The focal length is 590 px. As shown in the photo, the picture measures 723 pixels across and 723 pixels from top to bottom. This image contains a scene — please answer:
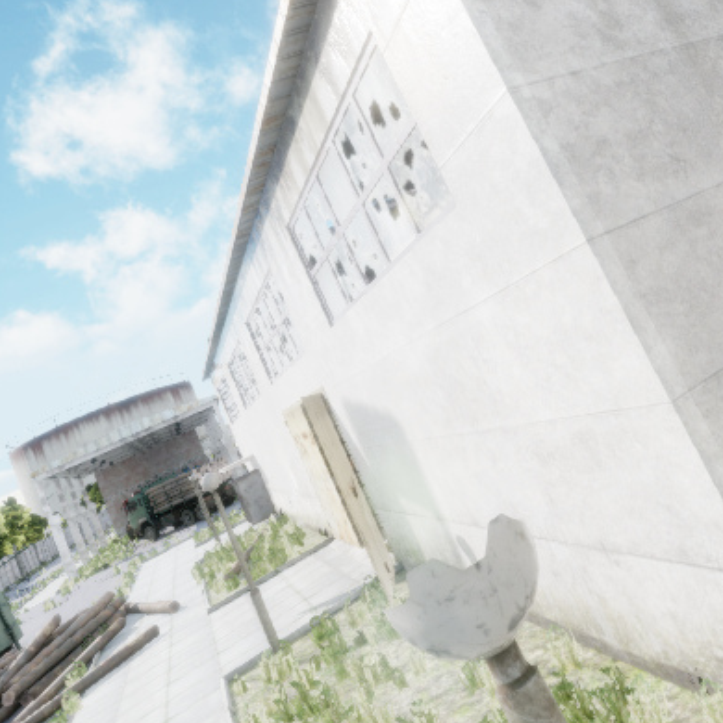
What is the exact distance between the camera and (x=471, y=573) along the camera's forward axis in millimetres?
1064

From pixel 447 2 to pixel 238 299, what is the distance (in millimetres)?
14449

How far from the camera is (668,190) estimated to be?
4.65 metres

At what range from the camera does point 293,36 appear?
696 centimetres

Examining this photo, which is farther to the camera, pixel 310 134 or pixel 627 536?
pixel 310 134

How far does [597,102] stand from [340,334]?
6714mm

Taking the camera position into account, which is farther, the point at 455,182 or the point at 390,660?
the point at 390,660

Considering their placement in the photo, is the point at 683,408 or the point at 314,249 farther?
the point at 314,249

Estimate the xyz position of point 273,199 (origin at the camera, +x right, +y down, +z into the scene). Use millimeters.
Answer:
(-1661, -3138, 11130)

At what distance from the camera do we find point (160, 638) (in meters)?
17.5

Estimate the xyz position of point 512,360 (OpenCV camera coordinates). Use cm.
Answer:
(154, -4, 597)

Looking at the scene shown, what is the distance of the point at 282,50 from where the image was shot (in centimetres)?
715

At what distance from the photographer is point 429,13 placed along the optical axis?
15.8ft

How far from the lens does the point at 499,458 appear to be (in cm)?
710

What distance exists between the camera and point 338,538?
59.0 feet

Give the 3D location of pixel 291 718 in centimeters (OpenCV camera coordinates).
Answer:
(-89, 473, 900)

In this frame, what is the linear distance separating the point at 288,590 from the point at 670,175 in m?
13.9

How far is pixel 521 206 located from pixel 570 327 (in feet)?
3.64

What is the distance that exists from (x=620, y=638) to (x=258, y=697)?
20.8ft

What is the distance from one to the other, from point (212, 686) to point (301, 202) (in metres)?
8.84

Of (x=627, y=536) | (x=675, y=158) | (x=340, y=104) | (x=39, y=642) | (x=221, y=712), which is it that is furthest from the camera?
(x=39, y=642)

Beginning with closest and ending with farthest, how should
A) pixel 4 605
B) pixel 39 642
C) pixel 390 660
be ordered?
1. pixel 390 660
2. pixel 39 642
3. pixel 4 605

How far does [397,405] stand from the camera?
9465mm
